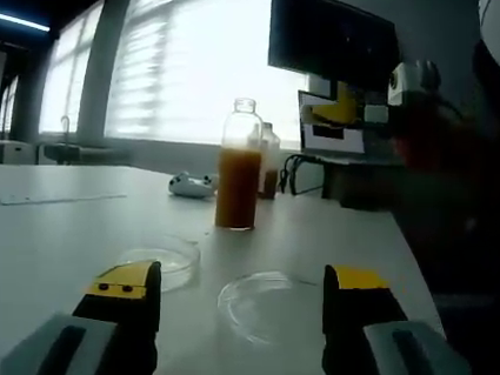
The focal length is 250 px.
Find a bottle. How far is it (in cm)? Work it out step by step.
Location: (240, 158)
Endpoints: (218, 162), (260, 165)
Size in the image = sqrt((260 - 218)^2 + (165 - 162)^2) = 42 px
Physical size ≈ 6.7 cm
Depth = focal length * physical size / size in the image = 250 * 6.7 / 42 = 39.9 cm
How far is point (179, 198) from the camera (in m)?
0.608
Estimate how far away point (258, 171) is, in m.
0.410
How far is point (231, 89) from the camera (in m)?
1.477
